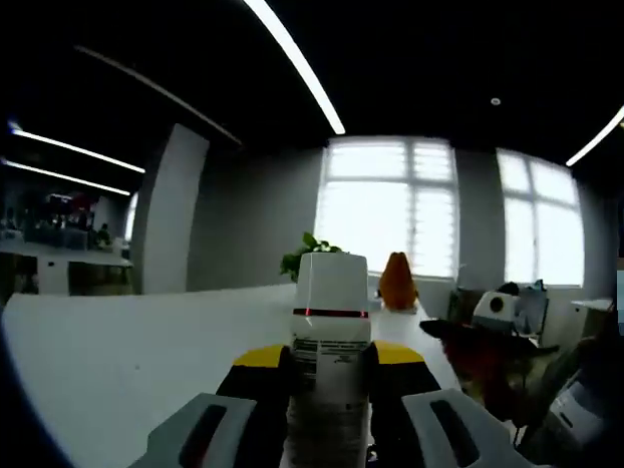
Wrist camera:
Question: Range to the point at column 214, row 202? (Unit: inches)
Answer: 134.2 in

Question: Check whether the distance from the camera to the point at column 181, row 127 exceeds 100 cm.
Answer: yep

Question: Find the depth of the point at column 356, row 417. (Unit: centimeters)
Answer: 7.5 cm

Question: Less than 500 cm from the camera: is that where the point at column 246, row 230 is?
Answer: yep

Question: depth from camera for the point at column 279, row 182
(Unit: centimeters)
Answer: 297.0 cm

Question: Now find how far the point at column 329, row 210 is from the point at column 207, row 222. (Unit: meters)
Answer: 2.165 m

